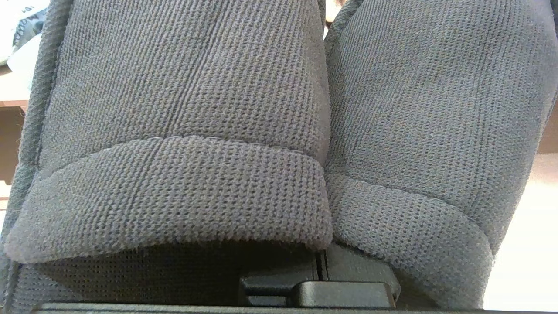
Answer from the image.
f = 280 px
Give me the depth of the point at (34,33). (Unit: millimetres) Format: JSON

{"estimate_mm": 714}

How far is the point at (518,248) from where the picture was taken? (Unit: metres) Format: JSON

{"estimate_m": 0.809}

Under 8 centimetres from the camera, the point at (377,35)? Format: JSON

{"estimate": false}

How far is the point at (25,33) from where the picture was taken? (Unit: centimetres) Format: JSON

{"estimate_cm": 71.5}

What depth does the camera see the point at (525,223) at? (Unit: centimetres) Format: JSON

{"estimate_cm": 86.2}

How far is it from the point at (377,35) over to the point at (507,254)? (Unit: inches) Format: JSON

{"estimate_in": 37.9}

